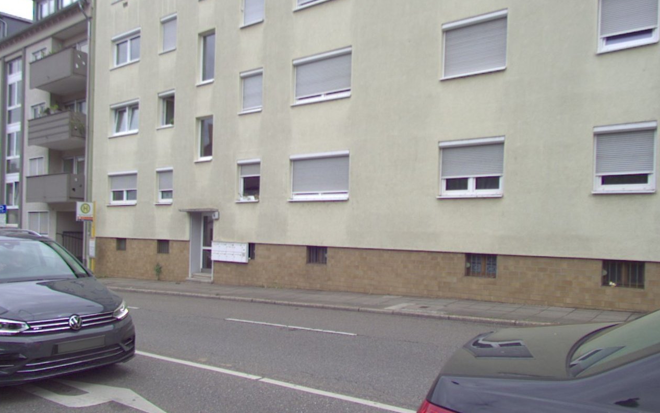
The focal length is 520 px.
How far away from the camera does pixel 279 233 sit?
16.3 m

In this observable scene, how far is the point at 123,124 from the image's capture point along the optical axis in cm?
2288

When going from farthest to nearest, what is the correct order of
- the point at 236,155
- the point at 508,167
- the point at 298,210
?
the point at 236,155 → the point at 298,210 → the point at 508,167

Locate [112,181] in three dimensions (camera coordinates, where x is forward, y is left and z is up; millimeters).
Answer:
(22188, 9464, 1078)

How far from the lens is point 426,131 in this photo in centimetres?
1369

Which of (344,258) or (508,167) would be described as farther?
(344,258)

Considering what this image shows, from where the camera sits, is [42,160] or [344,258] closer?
[344,258]

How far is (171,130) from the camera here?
64.9ft

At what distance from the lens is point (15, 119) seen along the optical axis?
29.0m

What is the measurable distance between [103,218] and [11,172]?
11.0 m

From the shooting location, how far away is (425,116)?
13724 millimetres

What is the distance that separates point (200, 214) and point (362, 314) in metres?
9.43

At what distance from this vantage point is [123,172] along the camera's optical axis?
847 inches

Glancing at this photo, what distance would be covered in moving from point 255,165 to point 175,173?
13.3 ft

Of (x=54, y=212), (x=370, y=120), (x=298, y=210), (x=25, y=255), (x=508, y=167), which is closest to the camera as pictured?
(x=25, y=255)

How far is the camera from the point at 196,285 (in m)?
18.3

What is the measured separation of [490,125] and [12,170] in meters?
27.3

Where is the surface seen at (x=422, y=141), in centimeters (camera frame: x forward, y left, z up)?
(1371, -238, 161)

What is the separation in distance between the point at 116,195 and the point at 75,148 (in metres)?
4.41

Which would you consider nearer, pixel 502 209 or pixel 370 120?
pixel 502 209

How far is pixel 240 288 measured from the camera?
16944 mm

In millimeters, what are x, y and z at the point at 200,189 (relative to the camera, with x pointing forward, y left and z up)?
(18658, 4709, 598)

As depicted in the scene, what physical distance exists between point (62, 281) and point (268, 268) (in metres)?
11.1
